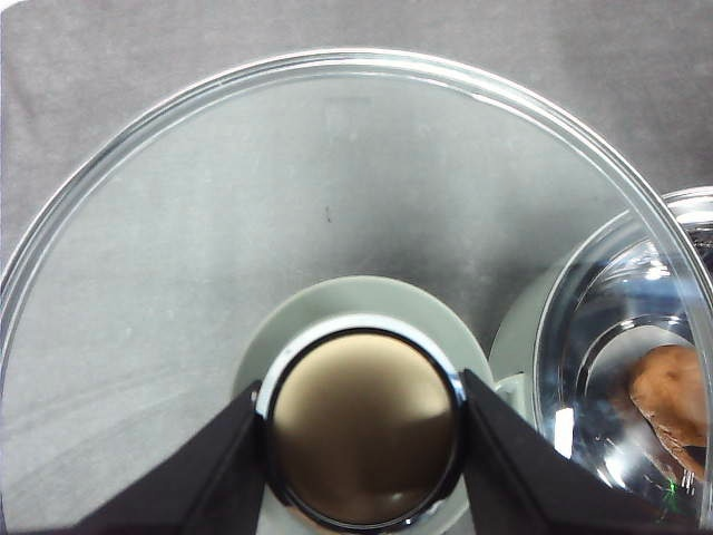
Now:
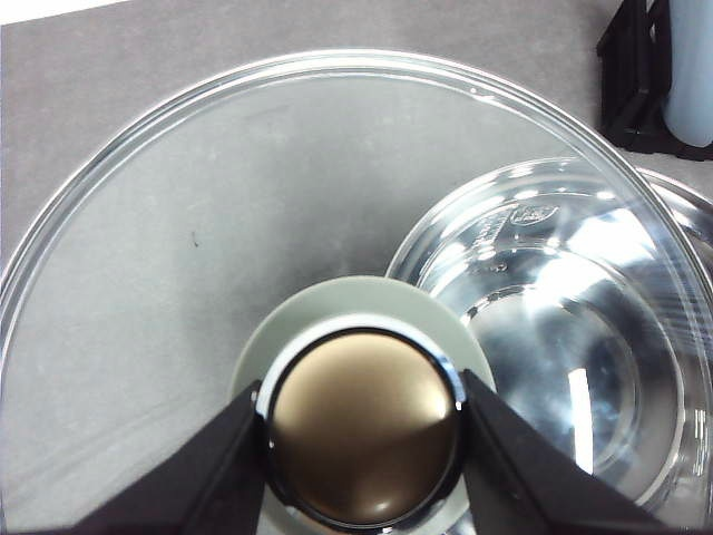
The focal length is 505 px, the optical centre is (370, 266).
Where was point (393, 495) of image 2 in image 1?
moved
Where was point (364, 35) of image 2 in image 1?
[519, 34]
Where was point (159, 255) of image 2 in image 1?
[294, 225]
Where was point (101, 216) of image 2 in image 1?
[244, 180]
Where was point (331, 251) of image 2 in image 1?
[460, 247]
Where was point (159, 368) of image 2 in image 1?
hidden
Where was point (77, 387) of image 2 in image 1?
[205, 337]
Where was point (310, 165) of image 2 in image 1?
[448, 158]
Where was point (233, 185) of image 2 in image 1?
[370, 167]
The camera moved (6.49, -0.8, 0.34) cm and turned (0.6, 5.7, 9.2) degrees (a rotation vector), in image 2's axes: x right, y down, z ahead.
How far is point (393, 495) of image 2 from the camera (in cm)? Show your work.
In image 1: it moved, so can't triangulate
Estimated depth ≈ 9.4 cm
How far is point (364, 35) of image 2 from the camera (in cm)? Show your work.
In image 1: (519, 34)
Lens distortion: small
Corrected for the turn = (519, 34) rotated by (-0.6, -5.7, -9.2) degrees = (428, 29)
Shift in x = 428 − 364 = 64 px
Pixels from centre = 428 − 370 = 58 px
Depth = (focal length × move right − pixels from centre × move ahead) ÷ shift = (505 × 6.49 − 58 × 0.34) ÷ 64 = (3277.45 − 19.72) ÷ 64 = 3257.73 ÷ 64 = 50.9 cm
